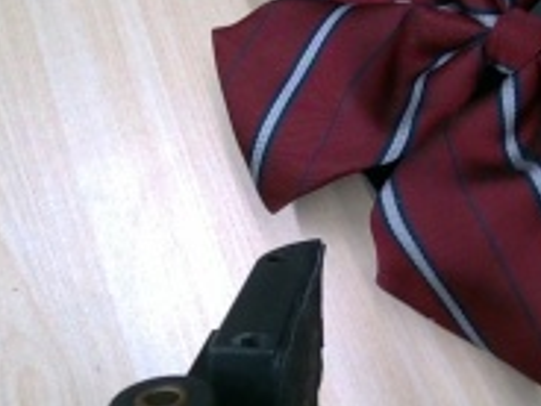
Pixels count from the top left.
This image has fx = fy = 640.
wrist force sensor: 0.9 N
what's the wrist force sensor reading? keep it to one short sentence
the wrist force sensor reads 0.9 N.

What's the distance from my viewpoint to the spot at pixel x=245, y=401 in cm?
Roughly 7.2 cm from the viewpoint.

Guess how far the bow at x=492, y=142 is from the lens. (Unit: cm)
The camera is 16.8 cm from the bow at x=492, y=142.

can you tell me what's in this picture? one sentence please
a dark red bow with grey and navy stripes lies on a pale wood-grain surface, with a black gripper finger poking in from the bottom.

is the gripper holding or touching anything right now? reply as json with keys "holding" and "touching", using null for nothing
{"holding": null, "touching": null}

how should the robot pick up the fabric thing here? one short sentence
pinch it gently by the thick knot so the folds don't get crushed or pulled loose.

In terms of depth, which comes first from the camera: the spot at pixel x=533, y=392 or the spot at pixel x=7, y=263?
The spot at pixel x=533, y=392, by the look of it.

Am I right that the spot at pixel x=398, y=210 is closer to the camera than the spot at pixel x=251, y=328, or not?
no

